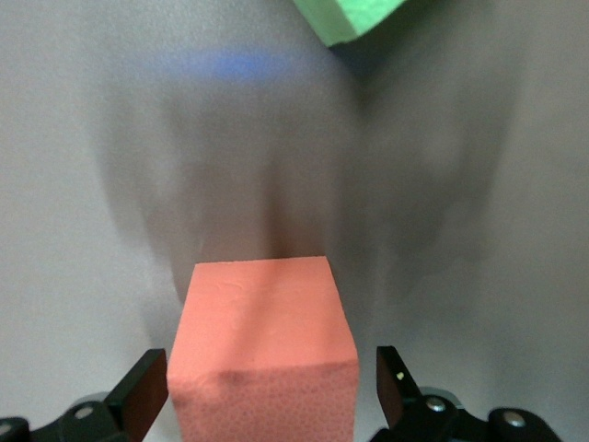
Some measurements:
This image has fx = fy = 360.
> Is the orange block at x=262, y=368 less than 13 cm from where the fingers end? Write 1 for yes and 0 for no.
1
